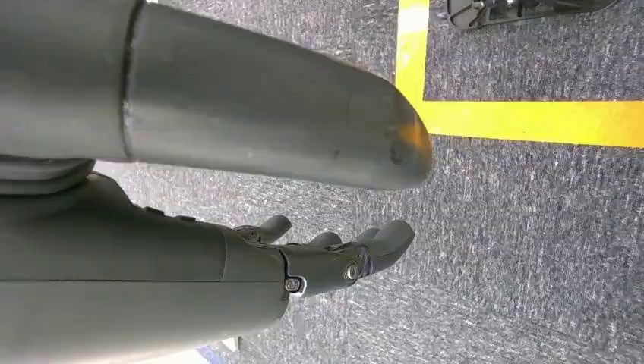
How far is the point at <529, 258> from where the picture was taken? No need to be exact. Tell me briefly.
The distance between the lens and the point at <529, 258> is 49 centimetres.
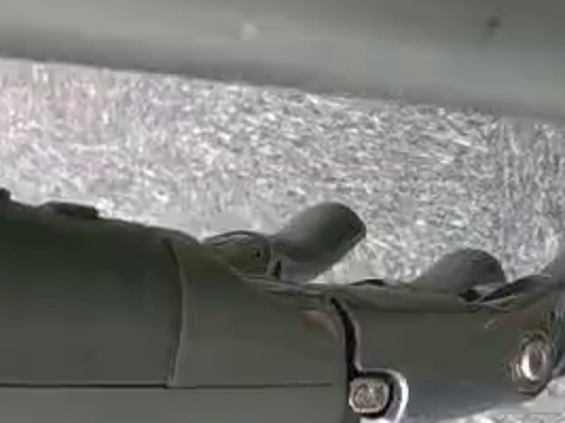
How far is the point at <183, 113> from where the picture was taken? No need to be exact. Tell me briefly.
The distance between the lens and the point at <183, 113> is 103 centimetres.
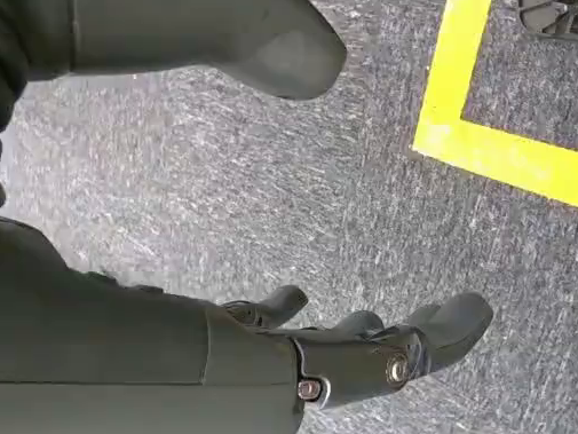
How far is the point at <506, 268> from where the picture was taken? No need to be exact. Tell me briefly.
The distance between the lens and the point at <506, 268> is 57 centimetres.
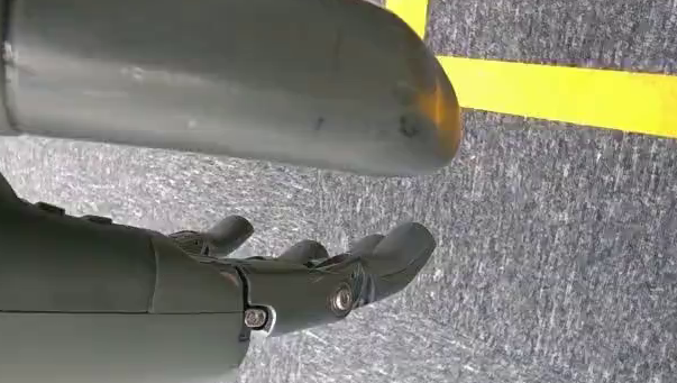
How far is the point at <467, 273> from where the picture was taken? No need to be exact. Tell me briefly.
The distance between the lens and the point at <467, 273> is 62 centimetres.
